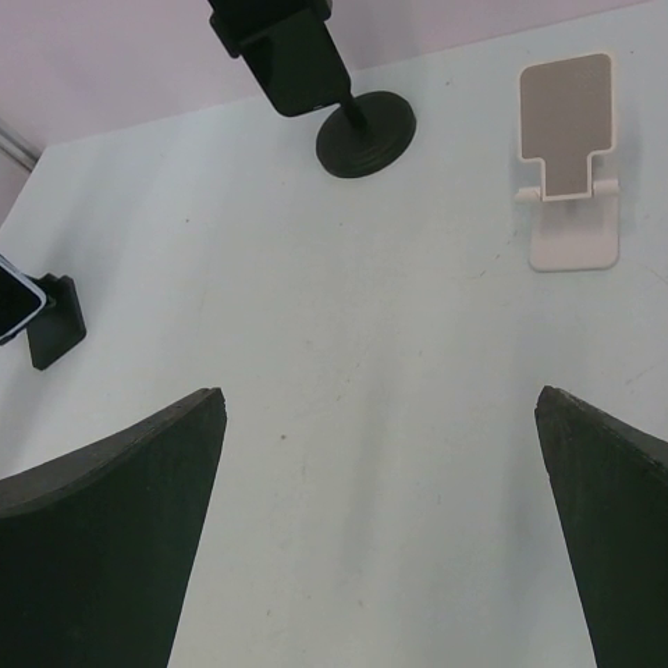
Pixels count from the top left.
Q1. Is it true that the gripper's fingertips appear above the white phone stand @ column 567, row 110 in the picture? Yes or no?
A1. no

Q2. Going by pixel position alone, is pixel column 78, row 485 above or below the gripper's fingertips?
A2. below

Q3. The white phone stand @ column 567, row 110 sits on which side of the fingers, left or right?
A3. right

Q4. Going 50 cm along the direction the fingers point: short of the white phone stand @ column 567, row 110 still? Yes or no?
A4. no

